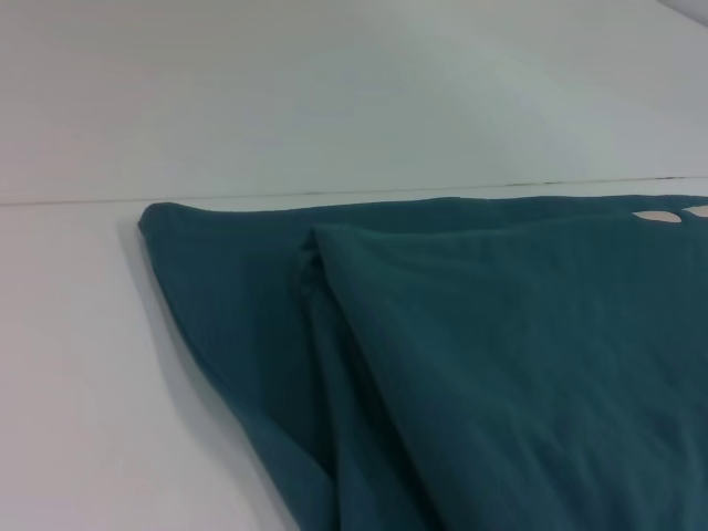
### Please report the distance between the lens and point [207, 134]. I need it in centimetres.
41.1

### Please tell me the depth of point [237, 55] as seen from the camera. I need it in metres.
0.518

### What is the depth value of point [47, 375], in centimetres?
24.5

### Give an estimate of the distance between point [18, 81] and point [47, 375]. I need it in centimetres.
24.4

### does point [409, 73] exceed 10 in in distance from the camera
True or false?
true

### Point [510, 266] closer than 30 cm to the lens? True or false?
false

